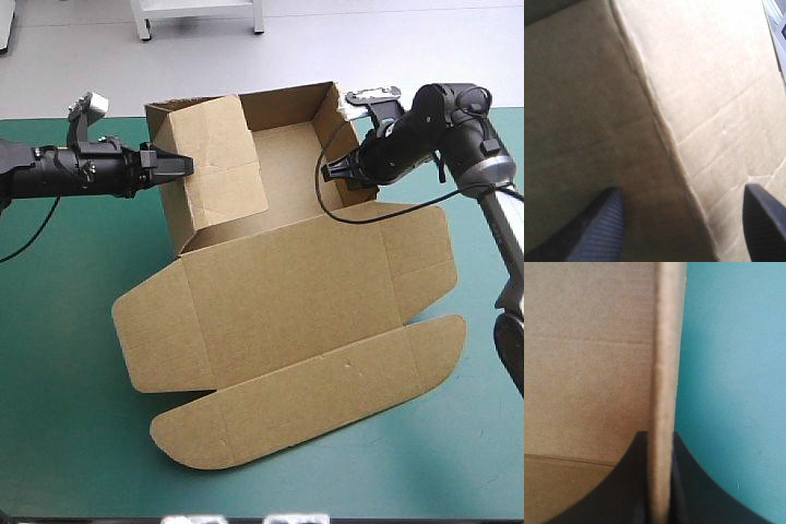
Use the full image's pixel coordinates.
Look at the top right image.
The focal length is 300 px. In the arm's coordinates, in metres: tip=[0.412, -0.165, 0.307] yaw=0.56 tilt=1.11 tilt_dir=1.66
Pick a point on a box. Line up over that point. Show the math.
Box: at (688, 150)
Where the gripper would land: (684, 207)
Gap right in the picture ≈ -0.010 m
Gap up in the picture ≈ 0.017 m
Picture right, in the arm's axes = (cos(yaw), sin(yaw)) = (cos(0.56), sin(0.56)) = (0.847, 0.531)
Picture up, in the arm's axes = (-sin(yaw), cos(yaw)) = (-0.531, 0.847)
Move = gap right · picture right + gap up · picture up = -0.010 · (0.847, 0.531) + 0.017 · (-0.531, 0.847) = (-0.017, 0.009) m
Goal = tip + move = (0.412, -0.165) + (-0.017, 0.009) = (0.395, -0.156) m
Length of the move = √((-0.017)² + 0.009²) = 0.019 m
Lined up to begin with (within 0.02 m)? 0.019 < 0.02, so yes
